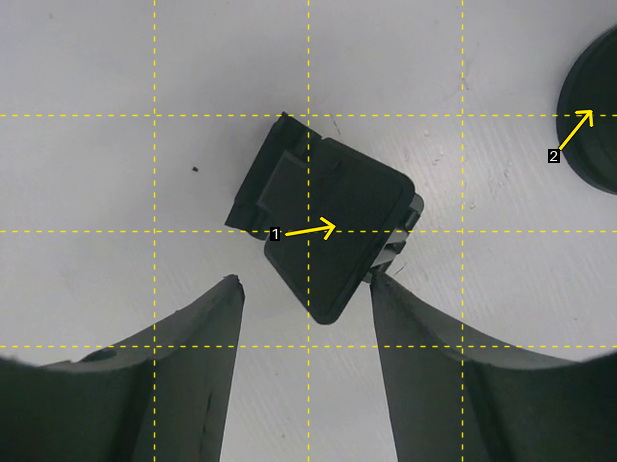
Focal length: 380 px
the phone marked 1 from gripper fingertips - 3 centimeters
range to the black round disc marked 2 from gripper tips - 21 centimeters
